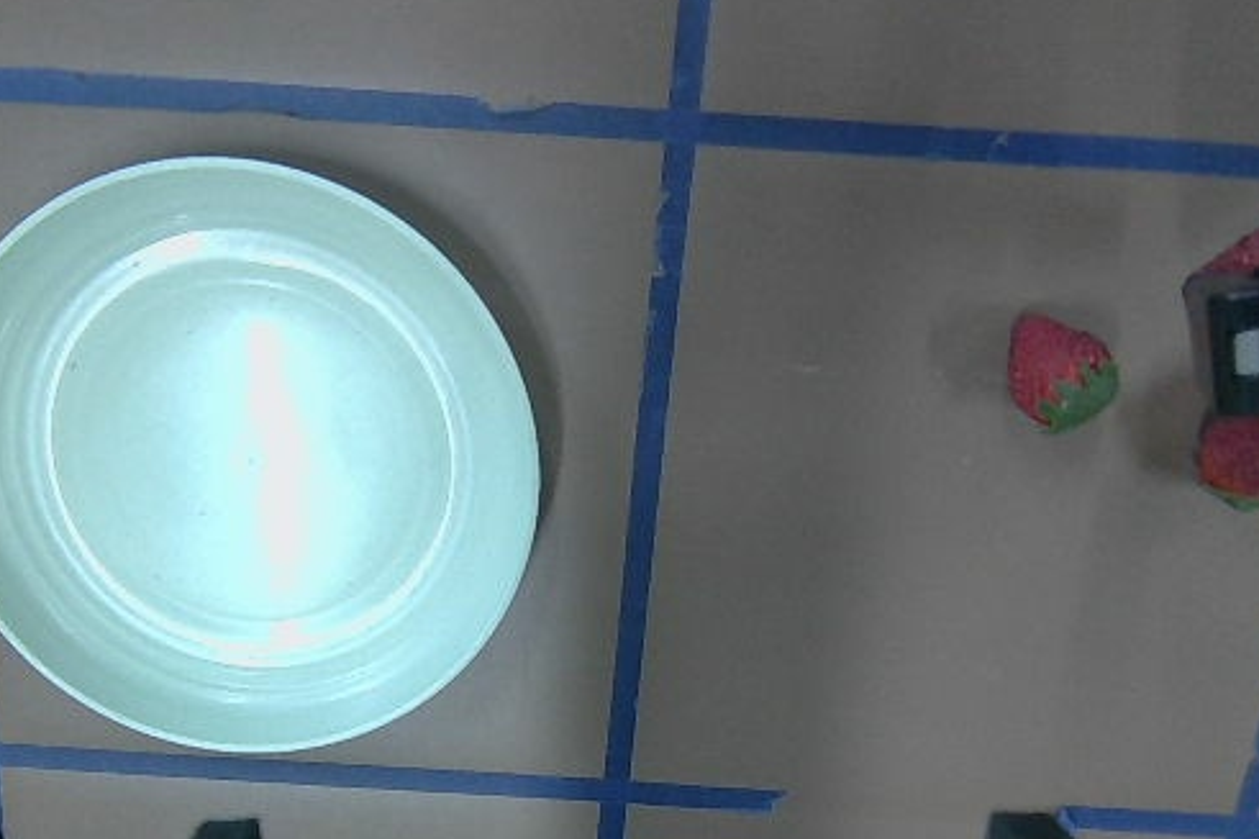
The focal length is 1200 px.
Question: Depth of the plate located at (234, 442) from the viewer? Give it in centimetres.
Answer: 40.5 centimetres

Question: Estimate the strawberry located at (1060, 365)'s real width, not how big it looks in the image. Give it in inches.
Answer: 1.5 inches

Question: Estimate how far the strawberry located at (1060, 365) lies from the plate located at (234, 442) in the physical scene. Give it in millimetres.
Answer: 267 millimetres

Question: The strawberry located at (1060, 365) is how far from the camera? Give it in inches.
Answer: 14.6 inches

